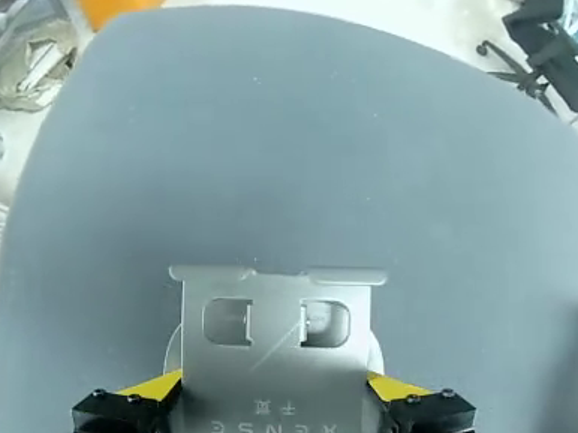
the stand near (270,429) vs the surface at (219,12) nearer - the stand near (270,429)
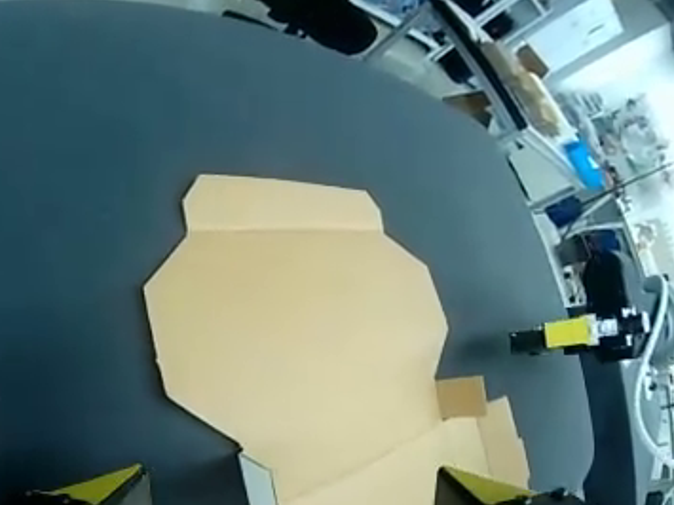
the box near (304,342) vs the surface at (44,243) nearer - the surface at (44,243)
